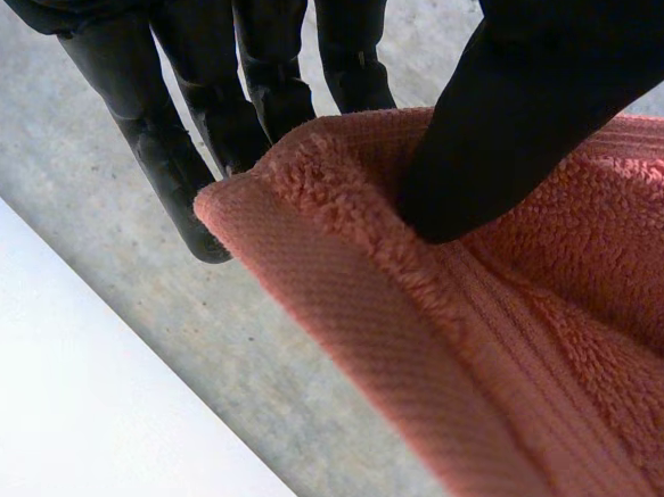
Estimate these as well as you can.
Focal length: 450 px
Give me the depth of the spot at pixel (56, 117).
0.76 m
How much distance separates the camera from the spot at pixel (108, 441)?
0.59 m
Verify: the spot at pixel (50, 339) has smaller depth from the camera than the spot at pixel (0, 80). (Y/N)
Y
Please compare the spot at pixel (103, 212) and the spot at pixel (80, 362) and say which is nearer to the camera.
the spot at pixel (80, 362)
